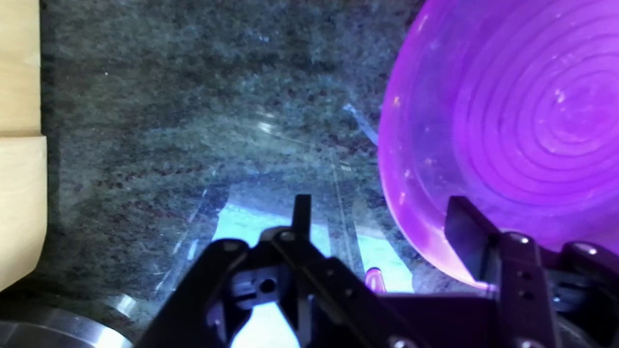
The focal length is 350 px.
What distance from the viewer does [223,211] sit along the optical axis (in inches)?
9.08

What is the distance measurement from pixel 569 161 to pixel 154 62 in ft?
0.683

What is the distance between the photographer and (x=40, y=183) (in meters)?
0.202

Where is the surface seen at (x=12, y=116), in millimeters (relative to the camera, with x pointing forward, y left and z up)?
(166, 140, 28)

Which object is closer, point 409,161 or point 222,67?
point 409,161

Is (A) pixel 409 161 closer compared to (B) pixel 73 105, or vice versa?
(A) pixel 409 161

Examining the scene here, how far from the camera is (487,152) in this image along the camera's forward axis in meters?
0.161

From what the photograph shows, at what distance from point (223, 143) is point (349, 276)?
13.7cm

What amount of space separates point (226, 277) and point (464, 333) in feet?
0.203

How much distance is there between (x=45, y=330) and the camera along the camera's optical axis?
244 millimetres

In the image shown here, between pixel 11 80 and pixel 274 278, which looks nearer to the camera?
pixel 274 278

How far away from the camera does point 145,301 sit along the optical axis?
26.8 cm

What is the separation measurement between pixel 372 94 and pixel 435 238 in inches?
3.29

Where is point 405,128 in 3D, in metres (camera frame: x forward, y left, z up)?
(0.148, -0.039, 0.020)

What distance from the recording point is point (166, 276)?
0.841 ft

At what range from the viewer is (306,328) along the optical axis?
0.338 ft

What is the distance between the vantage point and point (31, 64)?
0.170 m

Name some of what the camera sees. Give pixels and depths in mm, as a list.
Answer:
- purple bowl (512, 130): 155 mm
